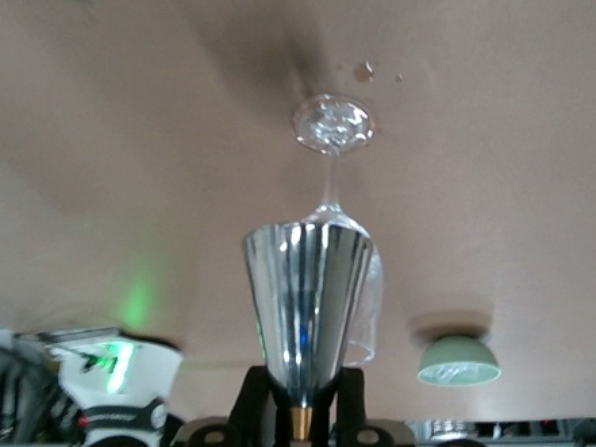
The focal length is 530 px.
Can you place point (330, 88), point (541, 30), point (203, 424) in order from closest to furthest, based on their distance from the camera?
point (203, 424)
point (541, 30)
point (330, 88)

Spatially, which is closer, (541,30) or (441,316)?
(541,30)

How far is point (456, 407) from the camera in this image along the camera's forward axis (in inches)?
50.17

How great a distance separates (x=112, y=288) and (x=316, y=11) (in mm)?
535

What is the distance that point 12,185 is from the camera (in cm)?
54.2

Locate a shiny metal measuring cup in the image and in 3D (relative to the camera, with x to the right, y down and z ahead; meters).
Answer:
[306, 304], at (0.002, 0.022, 0.142)

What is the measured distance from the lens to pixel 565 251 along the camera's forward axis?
1.960 feet

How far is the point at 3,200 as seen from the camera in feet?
1.864

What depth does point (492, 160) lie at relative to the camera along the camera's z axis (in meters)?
0.463

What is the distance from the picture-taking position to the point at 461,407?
1.273m

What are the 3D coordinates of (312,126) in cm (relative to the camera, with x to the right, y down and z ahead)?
(1.3, -8.1, 43.7)

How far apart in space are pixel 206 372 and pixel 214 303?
363mm

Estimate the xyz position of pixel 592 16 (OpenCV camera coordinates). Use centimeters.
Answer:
(19.6, -13.8, 33.2)

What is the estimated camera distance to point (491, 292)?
69.8 cm

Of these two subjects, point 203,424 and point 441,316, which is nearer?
point 203,424

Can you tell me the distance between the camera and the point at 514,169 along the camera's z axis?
18.60 inches

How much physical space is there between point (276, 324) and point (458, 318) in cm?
69.7

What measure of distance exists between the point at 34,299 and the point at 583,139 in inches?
29.46
